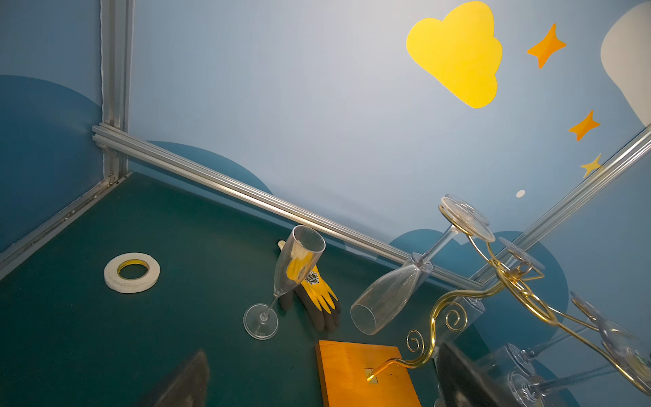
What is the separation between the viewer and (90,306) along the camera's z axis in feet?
1.065

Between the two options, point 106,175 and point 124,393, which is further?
point 106,175

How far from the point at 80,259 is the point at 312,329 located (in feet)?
1.340

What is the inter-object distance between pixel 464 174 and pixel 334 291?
18.50 inches

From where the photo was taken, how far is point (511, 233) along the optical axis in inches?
30.93

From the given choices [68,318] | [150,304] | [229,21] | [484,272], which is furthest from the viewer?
[484,272]

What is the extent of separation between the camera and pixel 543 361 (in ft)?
2.199

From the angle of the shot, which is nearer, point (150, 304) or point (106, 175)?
point (150, 304)

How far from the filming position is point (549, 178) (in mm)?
667

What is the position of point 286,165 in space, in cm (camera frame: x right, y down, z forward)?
(-8.7, -14.4, 58.1)

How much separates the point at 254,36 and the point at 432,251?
474 millimetres

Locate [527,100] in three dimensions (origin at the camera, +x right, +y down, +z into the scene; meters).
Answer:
(0.484, -0.277, 0.535)

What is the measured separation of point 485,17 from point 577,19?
18.9 cm

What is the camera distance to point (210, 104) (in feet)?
1.609

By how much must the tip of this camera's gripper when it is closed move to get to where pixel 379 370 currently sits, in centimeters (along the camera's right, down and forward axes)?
(11.3, 20.4, 34.2)

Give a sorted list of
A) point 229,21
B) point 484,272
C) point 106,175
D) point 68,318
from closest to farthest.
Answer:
point 68,318 → point 229,21 → point 106,175 → point 484,272

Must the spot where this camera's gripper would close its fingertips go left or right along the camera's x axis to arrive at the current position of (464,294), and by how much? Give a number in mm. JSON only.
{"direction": "right", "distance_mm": 204}

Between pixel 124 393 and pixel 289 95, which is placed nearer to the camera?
pixel 124 393

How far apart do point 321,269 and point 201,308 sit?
0.306 meters

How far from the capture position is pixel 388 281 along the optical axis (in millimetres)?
328

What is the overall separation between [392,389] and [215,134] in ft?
2.059

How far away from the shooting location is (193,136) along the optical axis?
0.525m

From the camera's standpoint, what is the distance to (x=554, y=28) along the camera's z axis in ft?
1.508

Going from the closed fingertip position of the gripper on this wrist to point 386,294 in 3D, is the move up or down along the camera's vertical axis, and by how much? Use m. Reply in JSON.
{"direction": "down", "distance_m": 0.040}

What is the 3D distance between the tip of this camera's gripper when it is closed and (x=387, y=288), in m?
0.256

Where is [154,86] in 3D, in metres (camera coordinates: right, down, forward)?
(-0.339, -0.267, 0.466)

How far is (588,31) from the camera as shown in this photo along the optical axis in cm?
46.7
